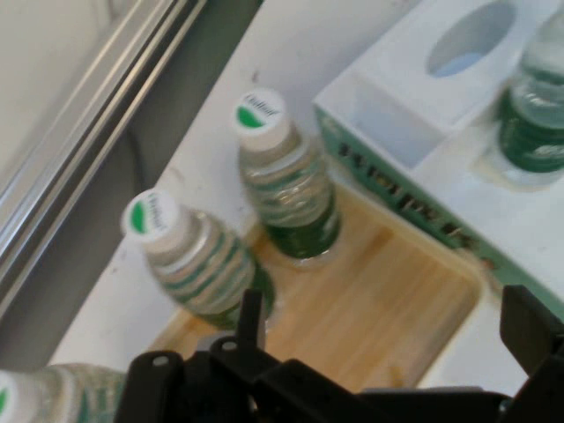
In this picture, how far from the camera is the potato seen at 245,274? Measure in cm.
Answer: I don't see a potato.
Determine whether the tray seen at 397,292 is located at a distance greater than 59 cm from the camera.
Answer: no
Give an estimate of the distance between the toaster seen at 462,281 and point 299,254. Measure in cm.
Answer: I can't spot any toaster.
Next, the distance between point 446,285 and point 226,362. Measure in cm.
Answer: 32.7 cm
